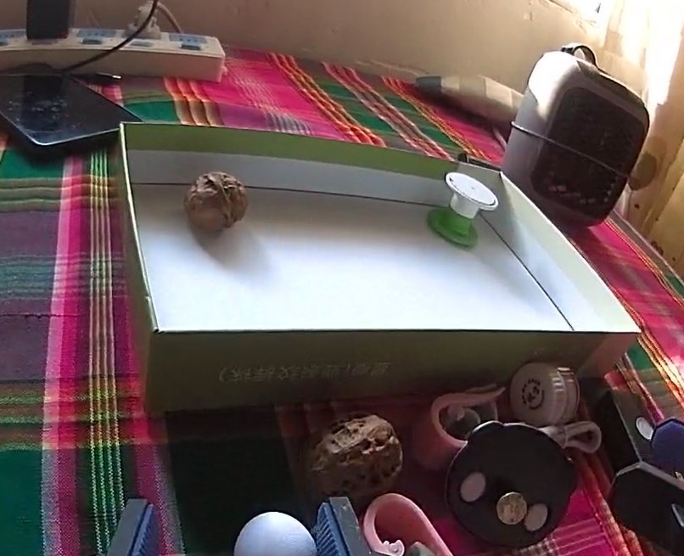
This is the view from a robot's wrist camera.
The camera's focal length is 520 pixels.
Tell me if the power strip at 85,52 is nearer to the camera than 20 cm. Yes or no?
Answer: no
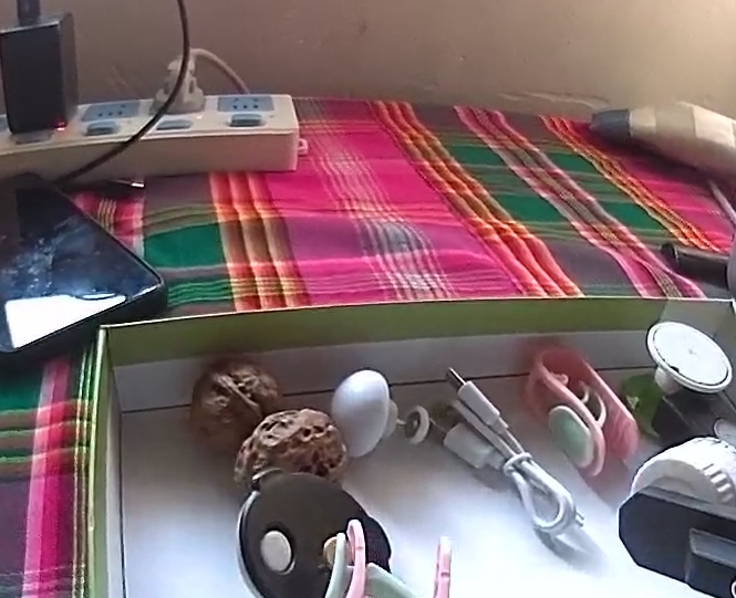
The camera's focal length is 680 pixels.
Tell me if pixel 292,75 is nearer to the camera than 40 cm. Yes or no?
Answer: no
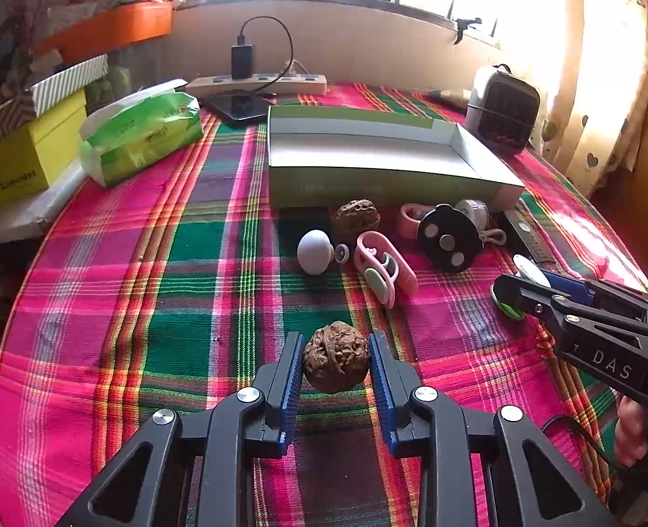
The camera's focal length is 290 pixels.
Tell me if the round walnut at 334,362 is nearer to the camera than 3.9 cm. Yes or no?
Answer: no
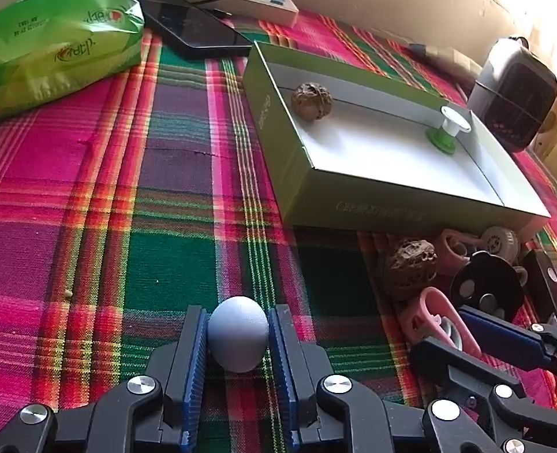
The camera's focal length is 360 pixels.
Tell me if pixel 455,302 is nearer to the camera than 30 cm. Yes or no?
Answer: yes
